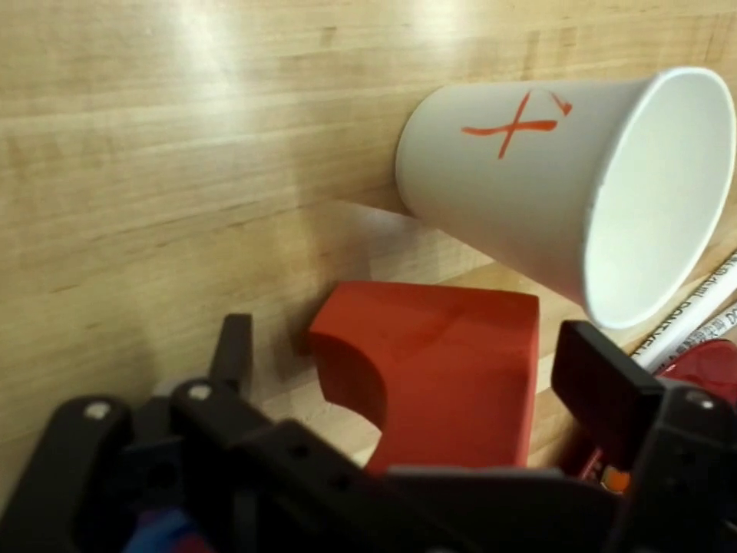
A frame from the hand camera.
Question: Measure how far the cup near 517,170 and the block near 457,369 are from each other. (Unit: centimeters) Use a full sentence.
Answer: Between the cup near 517,170 and the block near 457,369, the distance is 6.3 cm.

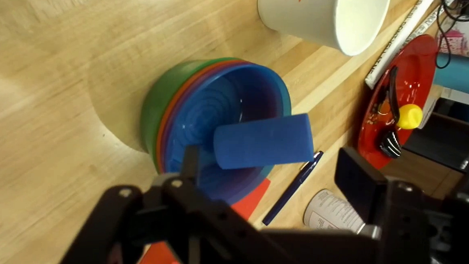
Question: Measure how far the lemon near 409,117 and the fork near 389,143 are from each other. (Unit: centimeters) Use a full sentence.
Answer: Between the lemon near 409,117 and the fork near 389,143, the distance is 6.1 cm.

